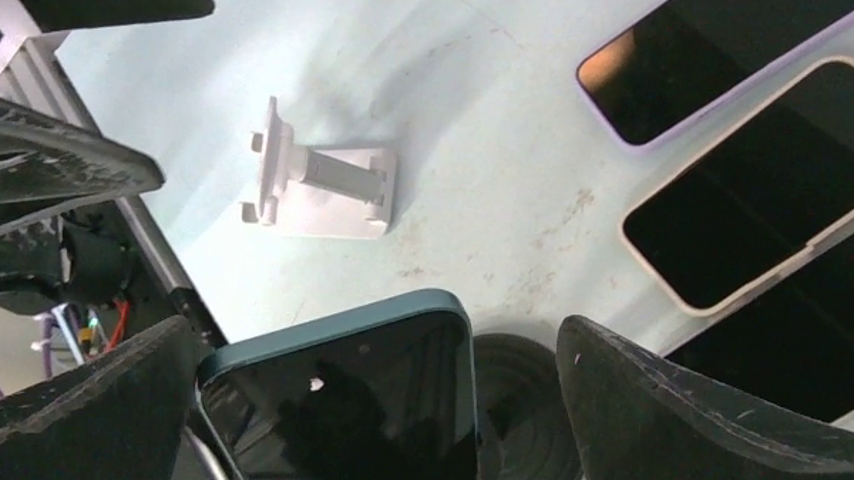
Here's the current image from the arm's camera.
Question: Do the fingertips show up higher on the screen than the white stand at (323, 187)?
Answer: No.

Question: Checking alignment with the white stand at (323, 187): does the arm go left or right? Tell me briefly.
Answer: Left, I think.

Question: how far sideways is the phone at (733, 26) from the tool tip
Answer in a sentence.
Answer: It comes to 20.7cm to the right.

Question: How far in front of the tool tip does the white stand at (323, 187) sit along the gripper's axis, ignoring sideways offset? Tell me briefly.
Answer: The white stand at (323, 187): 20.2cm.

